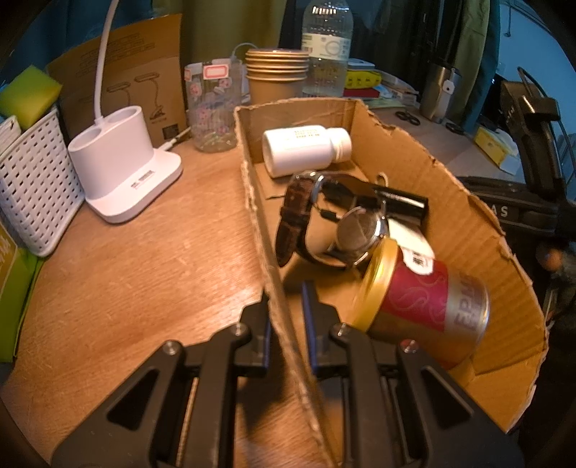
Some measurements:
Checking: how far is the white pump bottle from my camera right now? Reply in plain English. The camera can't see the white pump bottle from here.
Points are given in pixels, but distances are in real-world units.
I'd like to know the distance between the spot at pixel column 227, row 181 and the spot at pixel column 294, row 122. Reply in plain English. Estimated: 85 mm.
Where in the image do you see the white pill bottle, and how far from the camera (in millimetres)? column 306, row 149, 172 mm
